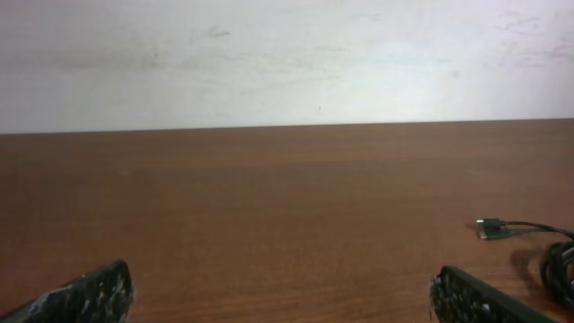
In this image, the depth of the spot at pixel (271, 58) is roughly 57.1 centimeters.
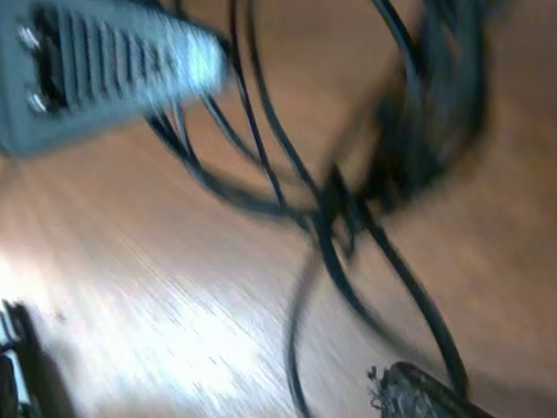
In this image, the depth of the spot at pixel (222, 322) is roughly 30.5 centimeters.
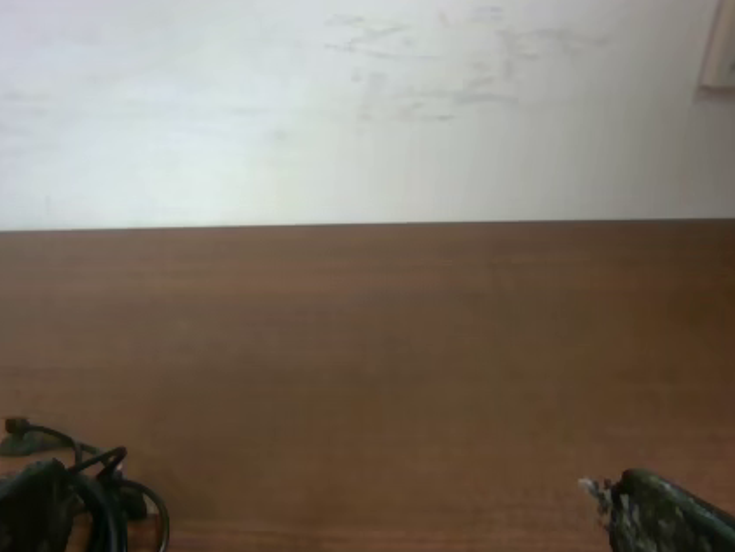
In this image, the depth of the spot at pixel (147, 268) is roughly 54.4 centimeters.
